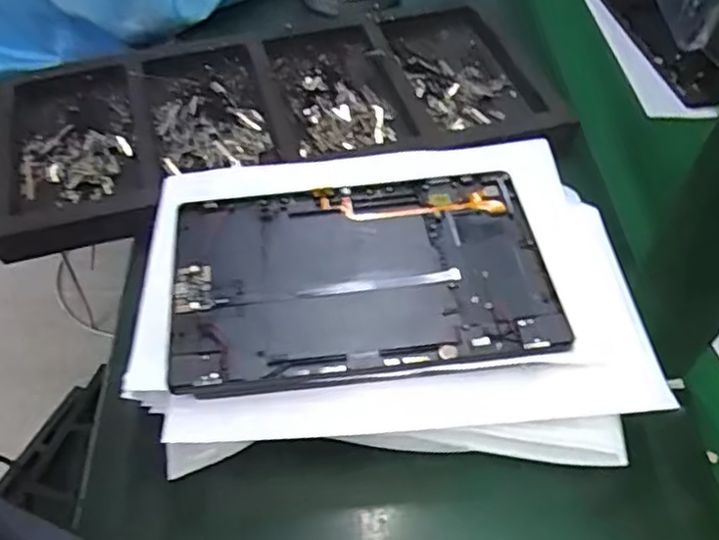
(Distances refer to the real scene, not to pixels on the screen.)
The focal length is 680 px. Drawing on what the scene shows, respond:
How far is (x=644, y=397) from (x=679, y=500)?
7.7cm

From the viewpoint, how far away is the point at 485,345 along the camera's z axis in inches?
15.56

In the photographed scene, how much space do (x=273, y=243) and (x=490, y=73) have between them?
298mm

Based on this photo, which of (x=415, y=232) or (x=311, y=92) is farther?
(x=311, y=92)

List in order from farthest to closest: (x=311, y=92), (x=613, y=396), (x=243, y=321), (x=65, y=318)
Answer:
(x=65, y=318)
(x=311, y=92)
(x=243, y=321)
(x=613, y=396)

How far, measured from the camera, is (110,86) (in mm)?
676

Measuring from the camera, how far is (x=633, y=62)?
2.243ft

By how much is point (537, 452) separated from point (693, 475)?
108 mm

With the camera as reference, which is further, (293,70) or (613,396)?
(293,70)

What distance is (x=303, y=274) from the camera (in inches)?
17.13

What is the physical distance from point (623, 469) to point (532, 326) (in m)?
0.100

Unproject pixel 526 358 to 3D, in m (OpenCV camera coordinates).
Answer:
(0.096, 0.051, 0.389)

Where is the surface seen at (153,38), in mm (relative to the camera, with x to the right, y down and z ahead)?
(-229, -255, 765)

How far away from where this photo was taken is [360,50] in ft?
2.264

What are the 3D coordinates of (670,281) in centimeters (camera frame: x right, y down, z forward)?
(18.1, 0.7, 39.6)

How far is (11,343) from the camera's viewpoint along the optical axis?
1432 millimetres

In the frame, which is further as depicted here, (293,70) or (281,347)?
(293,70)

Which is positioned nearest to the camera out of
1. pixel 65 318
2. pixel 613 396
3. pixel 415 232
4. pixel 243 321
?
pixel 613 396

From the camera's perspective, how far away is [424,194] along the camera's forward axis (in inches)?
18.82

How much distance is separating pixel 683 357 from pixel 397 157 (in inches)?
9.38

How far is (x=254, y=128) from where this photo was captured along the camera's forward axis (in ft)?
2.025

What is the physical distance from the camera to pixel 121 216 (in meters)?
0.530

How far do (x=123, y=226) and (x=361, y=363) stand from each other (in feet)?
0.833
